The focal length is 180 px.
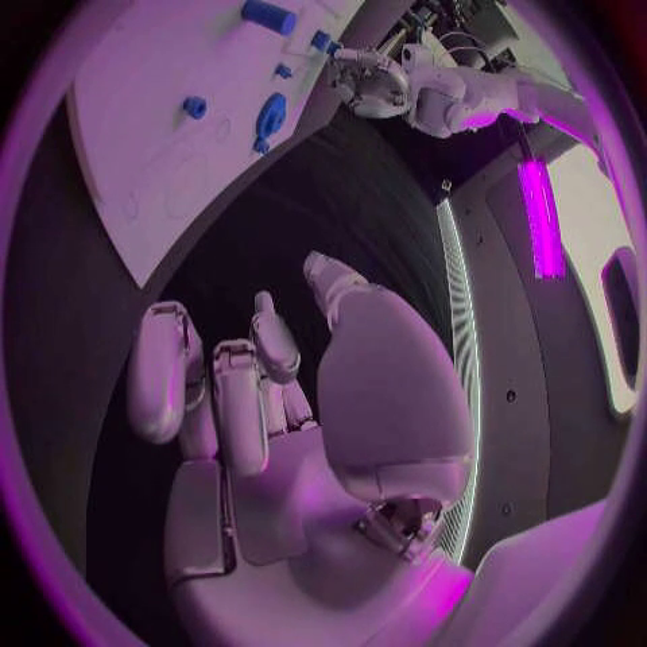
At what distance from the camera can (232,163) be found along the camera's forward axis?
0.20 metres

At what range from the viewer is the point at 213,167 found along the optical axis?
0.17 meters

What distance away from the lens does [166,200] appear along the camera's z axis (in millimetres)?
124

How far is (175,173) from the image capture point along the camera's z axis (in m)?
0.11

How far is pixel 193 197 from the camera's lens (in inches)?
6.60

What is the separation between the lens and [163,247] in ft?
0.52

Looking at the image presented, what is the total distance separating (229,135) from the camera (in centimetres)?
15.3

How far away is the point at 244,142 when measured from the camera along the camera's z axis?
191 millimetres

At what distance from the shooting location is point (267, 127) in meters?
0.20
